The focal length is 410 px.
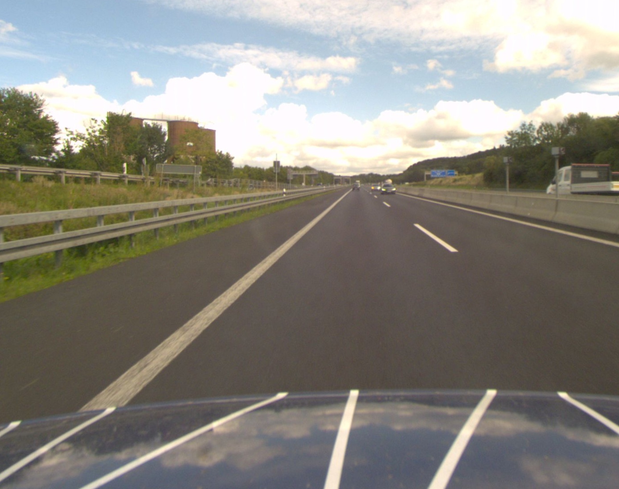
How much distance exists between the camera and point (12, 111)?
33.1 metres

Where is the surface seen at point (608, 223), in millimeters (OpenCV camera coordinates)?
(8130, -519, 10138)

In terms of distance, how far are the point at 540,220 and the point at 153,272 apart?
1267 centimetres

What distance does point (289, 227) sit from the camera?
16216mm

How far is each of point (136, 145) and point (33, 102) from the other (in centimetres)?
1677

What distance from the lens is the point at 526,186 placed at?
59707mm

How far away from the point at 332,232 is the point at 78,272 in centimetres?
722

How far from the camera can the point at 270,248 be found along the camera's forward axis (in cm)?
1091

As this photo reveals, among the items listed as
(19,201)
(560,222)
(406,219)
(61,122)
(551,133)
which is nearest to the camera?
(560,222)

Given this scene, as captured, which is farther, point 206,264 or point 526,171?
point 526,171

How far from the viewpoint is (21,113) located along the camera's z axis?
3430 cm

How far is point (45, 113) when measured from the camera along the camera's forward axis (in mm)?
34774

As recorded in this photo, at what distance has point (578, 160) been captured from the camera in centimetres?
4534

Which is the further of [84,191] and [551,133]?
[551,133]

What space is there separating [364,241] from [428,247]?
2.04m

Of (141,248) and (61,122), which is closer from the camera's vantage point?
(141,248)

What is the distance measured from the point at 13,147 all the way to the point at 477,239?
1418 inches

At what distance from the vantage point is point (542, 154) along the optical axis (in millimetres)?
55996

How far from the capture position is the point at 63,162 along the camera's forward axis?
3938 cm

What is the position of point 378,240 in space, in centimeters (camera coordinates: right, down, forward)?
(201, -12, 1139)

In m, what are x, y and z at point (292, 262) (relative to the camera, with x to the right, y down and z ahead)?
(-0.29, 0.35, 8.99)

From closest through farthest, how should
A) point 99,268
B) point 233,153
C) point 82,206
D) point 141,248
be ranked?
point 99,268, point 141,248, point 82,206, point 233,153

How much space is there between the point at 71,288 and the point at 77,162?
38.4 m
